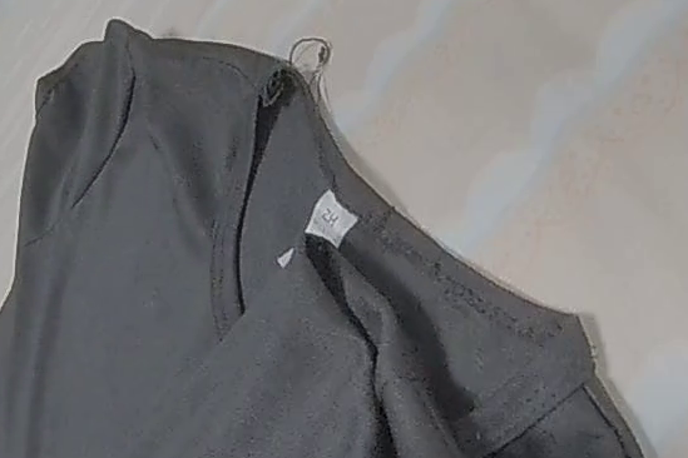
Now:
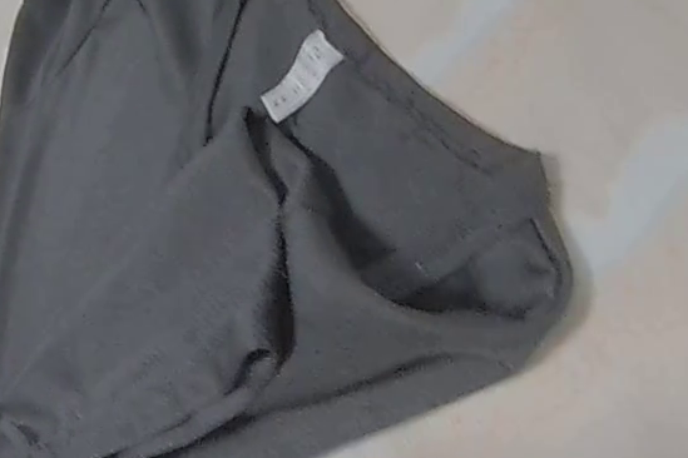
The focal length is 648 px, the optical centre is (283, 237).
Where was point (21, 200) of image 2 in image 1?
[48, 334]
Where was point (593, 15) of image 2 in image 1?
[605, 215]
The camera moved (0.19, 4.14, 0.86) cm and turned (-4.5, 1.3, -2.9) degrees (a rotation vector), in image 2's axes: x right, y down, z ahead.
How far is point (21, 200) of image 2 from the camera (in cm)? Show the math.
In image 1: (48, 334)
Lens distortion: too large to triangulate
Depth by eye ≈ 35.2 cm
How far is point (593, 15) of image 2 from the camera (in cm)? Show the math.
In image 1: (605, 215)
Lens distortion: too large to triangulate
Depth by eye ≈ 14.7 cm
